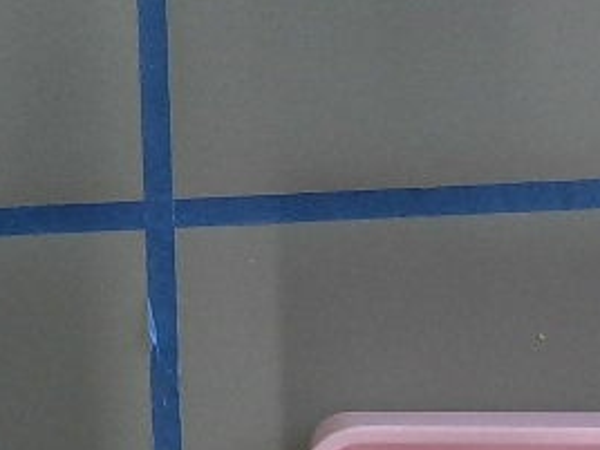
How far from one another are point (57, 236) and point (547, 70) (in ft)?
0.58

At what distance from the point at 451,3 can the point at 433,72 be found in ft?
0.08

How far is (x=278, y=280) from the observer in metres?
0.36

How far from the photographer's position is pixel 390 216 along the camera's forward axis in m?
0.36

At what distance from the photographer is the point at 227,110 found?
0.36m

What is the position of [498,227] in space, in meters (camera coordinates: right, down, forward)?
(0.067, 0.001, 0.362)

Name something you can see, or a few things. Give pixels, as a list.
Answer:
- pink bin [594, 428]

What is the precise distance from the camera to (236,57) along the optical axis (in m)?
0.36

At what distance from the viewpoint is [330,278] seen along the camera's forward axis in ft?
1.17

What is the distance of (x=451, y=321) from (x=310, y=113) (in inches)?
3.38

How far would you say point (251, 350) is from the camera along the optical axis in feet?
1.16

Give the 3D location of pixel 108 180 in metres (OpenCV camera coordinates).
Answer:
(-0.066, -0.016, 0.355)

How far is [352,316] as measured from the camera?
0.36 metres

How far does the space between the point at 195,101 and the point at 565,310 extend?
0.474 ft

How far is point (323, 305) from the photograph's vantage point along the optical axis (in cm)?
35.7
